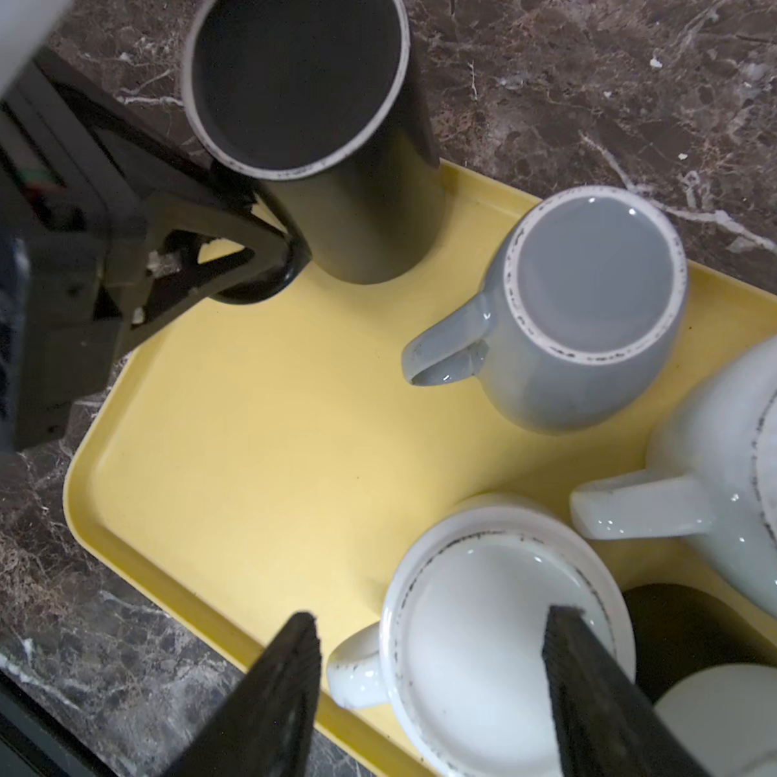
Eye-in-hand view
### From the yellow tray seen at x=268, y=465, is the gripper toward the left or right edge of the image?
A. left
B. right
B

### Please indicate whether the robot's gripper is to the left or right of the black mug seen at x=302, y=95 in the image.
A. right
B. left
A

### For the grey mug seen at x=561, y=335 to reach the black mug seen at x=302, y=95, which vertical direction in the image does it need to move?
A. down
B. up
B

